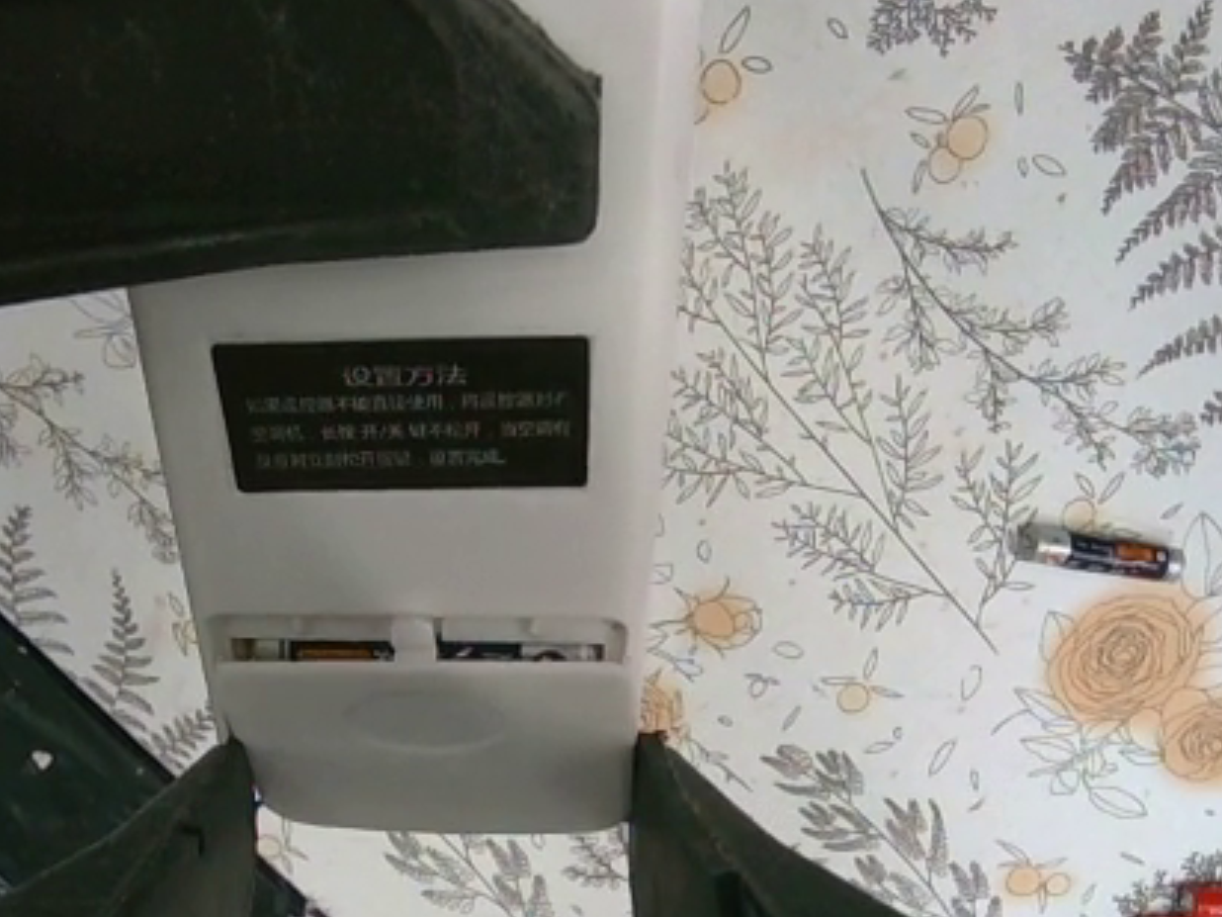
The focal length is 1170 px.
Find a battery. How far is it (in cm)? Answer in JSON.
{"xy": [1054, 547], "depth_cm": 30.7}
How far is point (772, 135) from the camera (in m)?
0.27
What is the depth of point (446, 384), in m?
0.12
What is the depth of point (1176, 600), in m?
0.32
